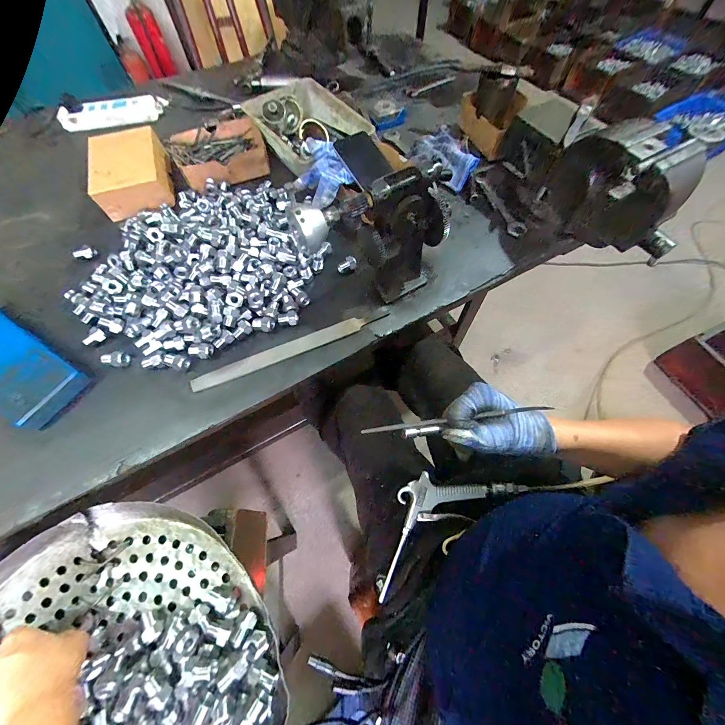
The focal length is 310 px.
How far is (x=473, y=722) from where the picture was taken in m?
0.329

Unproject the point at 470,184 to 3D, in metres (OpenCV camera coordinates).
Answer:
(0.216, -0.355, 0.612)

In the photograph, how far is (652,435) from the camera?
13.37 inches

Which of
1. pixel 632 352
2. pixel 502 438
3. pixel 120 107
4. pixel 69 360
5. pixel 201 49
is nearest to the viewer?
pixel 502 438

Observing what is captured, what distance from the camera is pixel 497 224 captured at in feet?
1.865

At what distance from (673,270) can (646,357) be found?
438mm

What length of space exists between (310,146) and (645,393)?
1.278 metres

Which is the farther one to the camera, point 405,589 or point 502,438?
point 405,589

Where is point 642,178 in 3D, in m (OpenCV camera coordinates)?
(0.395, -0.260, 0.433)

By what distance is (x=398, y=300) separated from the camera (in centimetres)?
48.7

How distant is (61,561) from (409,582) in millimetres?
432

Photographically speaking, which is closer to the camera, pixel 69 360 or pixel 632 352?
pixel 69 360

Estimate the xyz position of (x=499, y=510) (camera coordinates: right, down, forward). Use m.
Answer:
(0.189, 0.204, 0.422)

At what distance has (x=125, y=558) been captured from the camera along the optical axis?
1.263 ft

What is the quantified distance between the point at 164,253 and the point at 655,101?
2759mm

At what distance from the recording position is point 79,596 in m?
0.367

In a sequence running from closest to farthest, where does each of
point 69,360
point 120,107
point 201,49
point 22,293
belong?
1. point 69,360
2. point 22,293
3. point 120,107
4. point 201,49

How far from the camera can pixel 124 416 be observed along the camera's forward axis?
1.364 feet

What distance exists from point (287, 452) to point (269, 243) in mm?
644

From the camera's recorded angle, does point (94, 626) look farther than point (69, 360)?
No

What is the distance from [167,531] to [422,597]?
1.118 ft

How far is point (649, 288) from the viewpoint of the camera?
125.8 centimetres

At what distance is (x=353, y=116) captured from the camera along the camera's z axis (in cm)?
61.0
